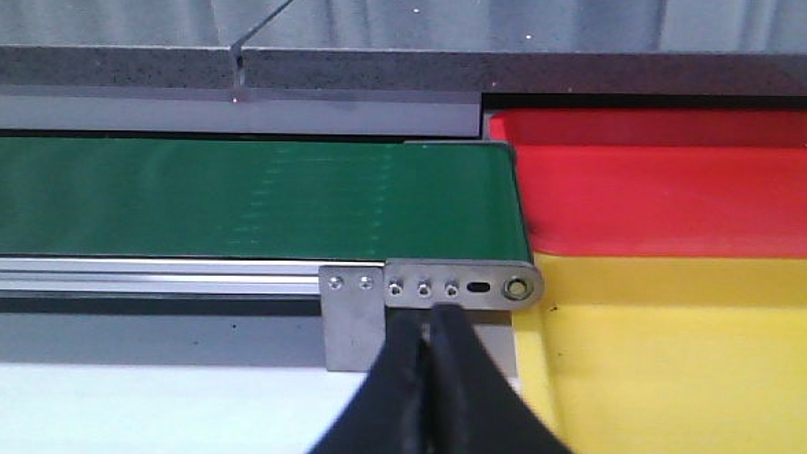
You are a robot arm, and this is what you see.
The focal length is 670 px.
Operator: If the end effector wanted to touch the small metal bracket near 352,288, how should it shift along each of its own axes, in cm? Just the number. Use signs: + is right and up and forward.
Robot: -4.1, -10.4, 20.6
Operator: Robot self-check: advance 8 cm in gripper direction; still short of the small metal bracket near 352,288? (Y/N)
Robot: Y
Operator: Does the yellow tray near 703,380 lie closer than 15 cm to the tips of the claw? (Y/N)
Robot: N
